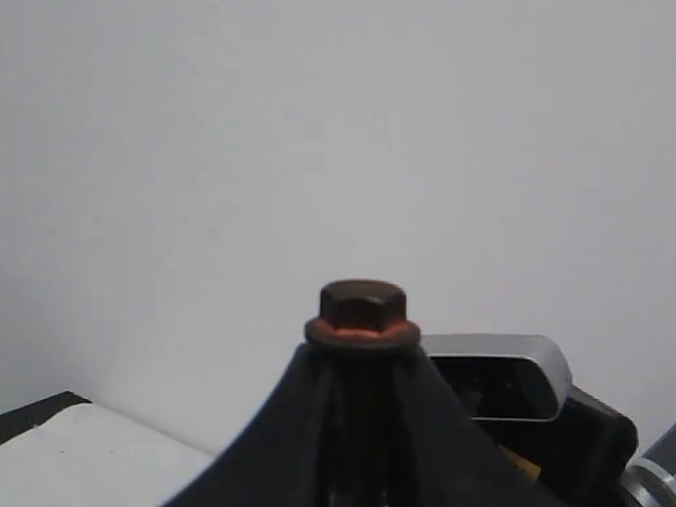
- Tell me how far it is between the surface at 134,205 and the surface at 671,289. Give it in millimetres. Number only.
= 590
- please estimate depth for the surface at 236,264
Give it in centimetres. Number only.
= 75.6
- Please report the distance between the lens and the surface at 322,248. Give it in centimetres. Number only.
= 71.0
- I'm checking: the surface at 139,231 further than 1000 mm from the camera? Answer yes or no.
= No
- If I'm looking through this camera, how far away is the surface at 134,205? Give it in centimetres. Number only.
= 79.1
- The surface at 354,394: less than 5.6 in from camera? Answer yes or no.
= Yes
